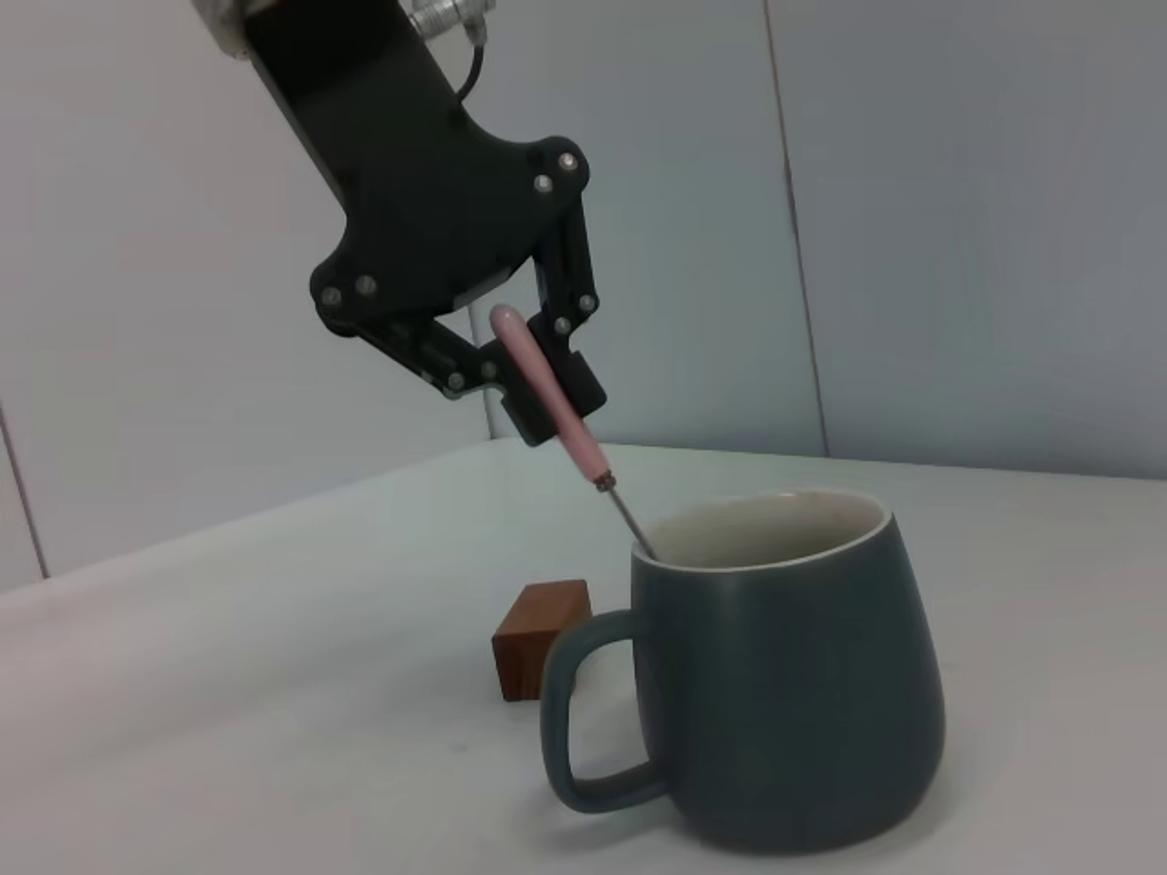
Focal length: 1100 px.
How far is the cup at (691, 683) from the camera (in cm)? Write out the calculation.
True size ≈ 12.1 cm
Edges: (542, 701), (934, 656)
Apparent size = √((934 - 542)² + (701 - 656)²) = 395 px
Distance = focal length · true size / apparent size = 1100 · 12.1 / 395 = 33.7 cm
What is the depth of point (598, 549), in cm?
67.2
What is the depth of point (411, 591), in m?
0.655
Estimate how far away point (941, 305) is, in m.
0.694
